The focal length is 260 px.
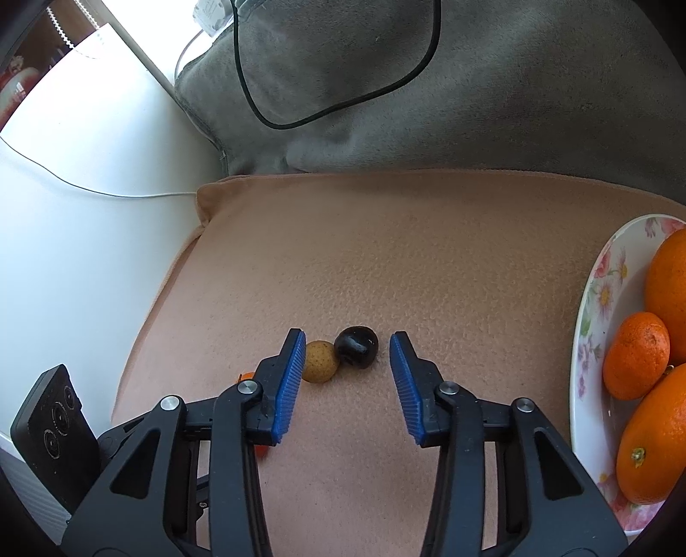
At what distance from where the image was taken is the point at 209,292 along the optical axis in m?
0.263

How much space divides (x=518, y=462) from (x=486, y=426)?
0.060 feet

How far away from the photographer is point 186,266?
12.75 inches

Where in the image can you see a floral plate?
(588, 343)

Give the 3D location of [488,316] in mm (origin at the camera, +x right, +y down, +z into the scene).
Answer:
(80, 26, 130)

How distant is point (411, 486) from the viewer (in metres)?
0.100

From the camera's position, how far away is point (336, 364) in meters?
0.150

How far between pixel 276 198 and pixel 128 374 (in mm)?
334

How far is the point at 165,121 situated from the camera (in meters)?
0.262

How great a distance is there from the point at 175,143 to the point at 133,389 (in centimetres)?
34.6

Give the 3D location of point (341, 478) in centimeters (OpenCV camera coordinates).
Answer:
(-0.2, 11.8, 11.6)

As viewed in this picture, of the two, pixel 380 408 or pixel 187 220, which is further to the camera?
pixel 187 220

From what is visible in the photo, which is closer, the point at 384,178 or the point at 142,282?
the point at 384,178

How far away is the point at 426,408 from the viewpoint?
7.1 cm

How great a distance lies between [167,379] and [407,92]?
341 millimetres

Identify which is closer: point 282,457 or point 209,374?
point 282,457

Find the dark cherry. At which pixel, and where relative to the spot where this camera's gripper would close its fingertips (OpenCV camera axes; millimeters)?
[356, 347], offset (5, 5, 11)

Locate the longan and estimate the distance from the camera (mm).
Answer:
(320, 361), 145 mm

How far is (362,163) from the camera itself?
8.33 inches

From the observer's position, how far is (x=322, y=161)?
241 mm
